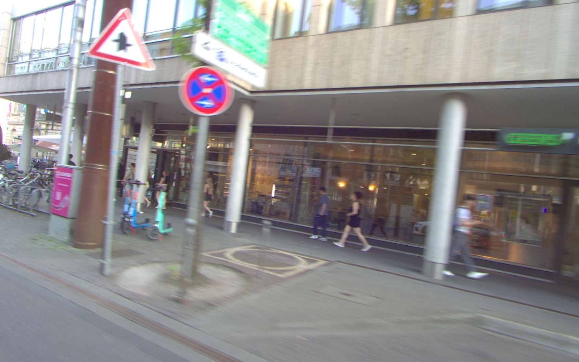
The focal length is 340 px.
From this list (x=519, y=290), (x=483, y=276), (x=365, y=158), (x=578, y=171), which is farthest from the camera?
(x=365, y=158)

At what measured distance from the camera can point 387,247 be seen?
10.6m

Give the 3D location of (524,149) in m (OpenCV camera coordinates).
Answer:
(4.55, -0.59, 6.48)

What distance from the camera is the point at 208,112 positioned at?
14.0ft

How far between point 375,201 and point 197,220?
12.2 meters

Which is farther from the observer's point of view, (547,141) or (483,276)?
(483,276)

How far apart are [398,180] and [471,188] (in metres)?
5.20

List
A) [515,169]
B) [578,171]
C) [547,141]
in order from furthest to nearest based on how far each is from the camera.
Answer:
1. [578,171]
2. [515,169]
3. [547,141]

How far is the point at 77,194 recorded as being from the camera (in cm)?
669

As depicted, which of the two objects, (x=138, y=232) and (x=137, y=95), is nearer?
(x=138, y=232)

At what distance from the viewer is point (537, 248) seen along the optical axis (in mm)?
9886

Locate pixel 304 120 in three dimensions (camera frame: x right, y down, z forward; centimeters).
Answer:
(53, -198, 1170)

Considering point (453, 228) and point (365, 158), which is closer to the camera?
point (453, 228)

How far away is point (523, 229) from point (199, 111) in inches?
363

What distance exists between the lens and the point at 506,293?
6.50 meters

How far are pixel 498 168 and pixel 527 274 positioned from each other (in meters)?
2.82

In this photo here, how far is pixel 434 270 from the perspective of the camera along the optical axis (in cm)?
689

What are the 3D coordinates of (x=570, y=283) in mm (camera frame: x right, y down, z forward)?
(7080, 2487, 8318)

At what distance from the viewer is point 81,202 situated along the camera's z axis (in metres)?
6.23

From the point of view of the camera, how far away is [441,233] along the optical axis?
22.8 feet

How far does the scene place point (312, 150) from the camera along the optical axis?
13.6m

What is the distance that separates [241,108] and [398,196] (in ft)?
29.1

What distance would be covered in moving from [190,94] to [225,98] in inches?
16.8
